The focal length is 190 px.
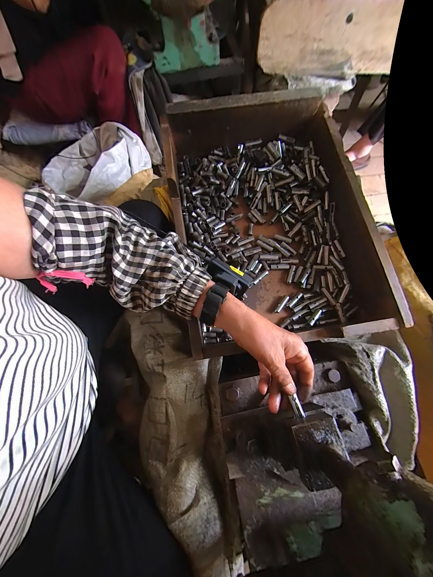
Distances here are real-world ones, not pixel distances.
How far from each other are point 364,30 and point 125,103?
795 mm

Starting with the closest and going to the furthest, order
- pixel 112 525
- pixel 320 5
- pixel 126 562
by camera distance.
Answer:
pixel 126 562
pixel 112 525
pixel 320 5

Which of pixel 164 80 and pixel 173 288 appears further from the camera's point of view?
pixel 164 80

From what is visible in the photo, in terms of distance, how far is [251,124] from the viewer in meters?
0.396

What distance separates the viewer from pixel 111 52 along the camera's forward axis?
22.52 inches

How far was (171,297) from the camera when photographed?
0.880 ft

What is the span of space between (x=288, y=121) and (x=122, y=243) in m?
0.427

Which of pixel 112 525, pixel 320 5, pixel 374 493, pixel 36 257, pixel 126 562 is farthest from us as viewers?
pixel 320 5

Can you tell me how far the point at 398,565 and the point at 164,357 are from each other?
0.318 metres

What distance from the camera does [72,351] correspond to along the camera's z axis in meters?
0.261

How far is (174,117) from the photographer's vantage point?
0.362 m

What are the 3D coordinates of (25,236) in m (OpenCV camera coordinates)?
(-0.174, -0.047, 0.176)

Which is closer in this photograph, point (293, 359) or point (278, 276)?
point (293, 359)

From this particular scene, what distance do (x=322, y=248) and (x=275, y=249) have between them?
0.092 m

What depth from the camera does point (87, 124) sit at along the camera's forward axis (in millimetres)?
751

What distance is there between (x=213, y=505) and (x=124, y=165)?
0.834 m

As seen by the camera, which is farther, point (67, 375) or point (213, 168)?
point (213, 168)

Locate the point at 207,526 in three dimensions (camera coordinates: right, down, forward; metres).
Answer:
(-0.012, 0.333, 0.270)

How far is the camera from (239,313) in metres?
0.251

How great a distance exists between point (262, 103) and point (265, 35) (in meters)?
0.502

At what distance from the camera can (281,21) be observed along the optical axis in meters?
0.579

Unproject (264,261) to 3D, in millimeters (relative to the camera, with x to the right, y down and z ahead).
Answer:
(96, -54, 390)

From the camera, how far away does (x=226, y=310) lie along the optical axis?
25.5 cm
